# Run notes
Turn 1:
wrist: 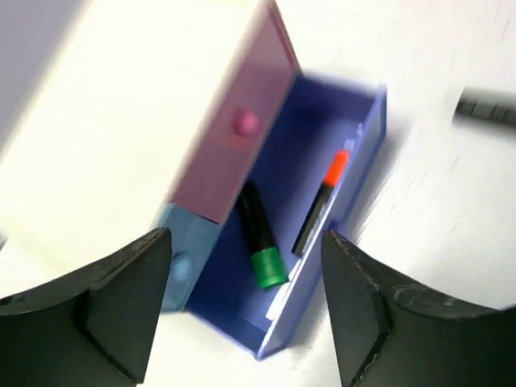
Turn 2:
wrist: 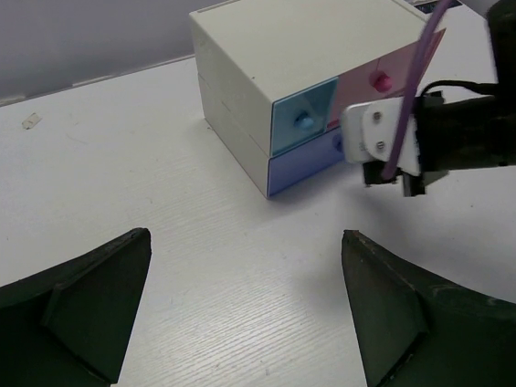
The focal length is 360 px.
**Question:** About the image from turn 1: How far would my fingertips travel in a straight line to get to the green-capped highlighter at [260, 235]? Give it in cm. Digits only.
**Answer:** 19.4

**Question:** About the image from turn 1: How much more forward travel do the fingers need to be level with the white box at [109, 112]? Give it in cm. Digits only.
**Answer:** 13.3

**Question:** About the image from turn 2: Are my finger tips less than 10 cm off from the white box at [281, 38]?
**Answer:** No.

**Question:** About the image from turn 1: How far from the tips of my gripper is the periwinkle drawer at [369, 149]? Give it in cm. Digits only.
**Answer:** 20.2

